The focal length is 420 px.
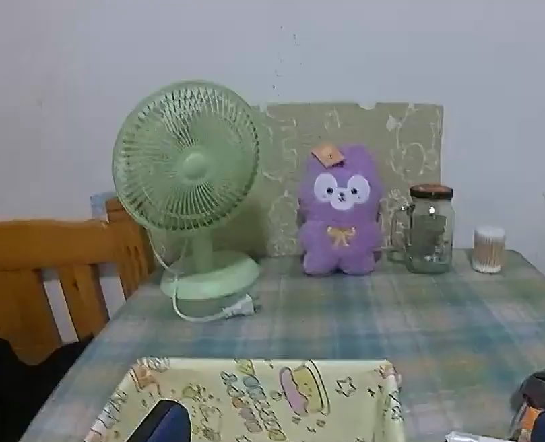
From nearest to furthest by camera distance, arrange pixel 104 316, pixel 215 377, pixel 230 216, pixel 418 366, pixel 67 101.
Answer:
pixel 215 377
pixel 418 366
pixel 230 216
pixel 67 101
pixel 104 316

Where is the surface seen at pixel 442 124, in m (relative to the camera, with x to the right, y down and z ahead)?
(0.297, -0.184, 0.693)

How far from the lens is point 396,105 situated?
695 millimetres

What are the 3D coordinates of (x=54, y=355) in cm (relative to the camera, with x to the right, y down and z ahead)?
(-53.6, 29.0, 85.9)

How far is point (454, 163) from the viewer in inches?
27.85

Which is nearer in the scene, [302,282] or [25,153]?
[302,282]

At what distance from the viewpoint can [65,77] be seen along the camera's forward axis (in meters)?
0.73

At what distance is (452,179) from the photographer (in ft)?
2.35

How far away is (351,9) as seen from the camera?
65.9cm

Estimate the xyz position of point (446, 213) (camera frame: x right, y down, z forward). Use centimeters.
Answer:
(27.7, -1.7, 62.3)

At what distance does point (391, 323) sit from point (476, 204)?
358mm

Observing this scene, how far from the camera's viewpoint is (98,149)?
2.503 ft

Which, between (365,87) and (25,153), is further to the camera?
(25,153)

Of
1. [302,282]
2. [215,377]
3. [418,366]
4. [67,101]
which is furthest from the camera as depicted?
[67,101]

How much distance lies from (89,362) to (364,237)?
17.84 inches

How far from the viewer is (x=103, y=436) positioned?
0.23 m

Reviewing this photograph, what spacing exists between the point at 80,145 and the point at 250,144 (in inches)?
15.92

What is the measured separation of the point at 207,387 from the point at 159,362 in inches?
1.63

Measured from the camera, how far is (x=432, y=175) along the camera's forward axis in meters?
0.72

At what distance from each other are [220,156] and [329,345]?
28.7 cm

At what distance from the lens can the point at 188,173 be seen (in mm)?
537

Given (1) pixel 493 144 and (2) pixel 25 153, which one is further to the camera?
(2) pixel 25 153

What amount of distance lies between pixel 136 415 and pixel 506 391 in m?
0.35
